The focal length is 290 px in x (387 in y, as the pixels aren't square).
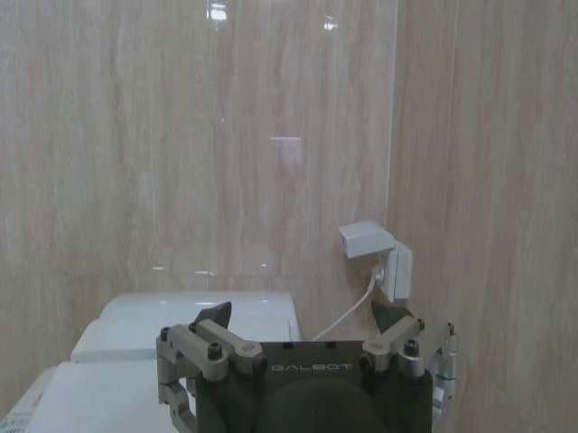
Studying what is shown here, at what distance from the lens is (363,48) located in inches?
30.19

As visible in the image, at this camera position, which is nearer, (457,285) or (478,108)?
(478,108)

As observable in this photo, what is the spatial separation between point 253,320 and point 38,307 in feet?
1.983

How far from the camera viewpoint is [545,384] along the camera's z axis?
35.5cm

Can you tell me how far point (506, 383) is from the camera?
1.351ft

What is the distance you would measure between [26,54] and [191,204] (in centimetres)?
45.5

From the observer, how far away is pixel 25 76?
0.696 meters

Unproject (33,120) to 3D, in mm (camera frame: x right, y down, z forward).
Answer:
(-624, -180, 707)

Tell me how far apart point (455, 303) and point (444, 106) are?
11.08 inches

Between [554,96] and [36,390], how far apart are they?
0.846m

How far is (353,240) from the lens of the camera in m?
0.678

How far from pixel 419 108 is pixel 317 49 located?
0.921ft

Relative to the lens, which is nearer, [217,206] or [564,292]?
[564,292]

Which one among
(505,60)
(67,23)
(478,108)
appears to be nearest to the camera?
(505,60)

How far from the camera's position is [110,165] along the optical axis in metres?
0.733

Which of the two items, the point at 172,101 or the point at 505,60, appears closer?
the point at 505,60

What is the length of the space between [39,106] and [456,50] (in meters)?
0.928

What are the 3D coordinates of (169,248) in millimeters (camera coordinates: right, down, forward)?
(-321, 56, 770)

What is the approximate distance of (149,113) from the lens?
72.9 cm

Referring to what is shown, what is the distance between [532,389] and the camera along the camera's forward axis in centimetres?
37.2

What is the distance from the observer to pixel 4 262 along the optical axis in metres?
0.733

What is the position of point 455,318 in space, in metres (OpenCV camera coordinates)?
(0.295, 0.134, 0.523)

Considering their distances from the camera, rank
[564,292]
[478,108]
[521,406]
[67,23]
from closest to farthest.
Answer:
1. [564,292]
2. [521,406]
3. [478,108]
4. [67,23]
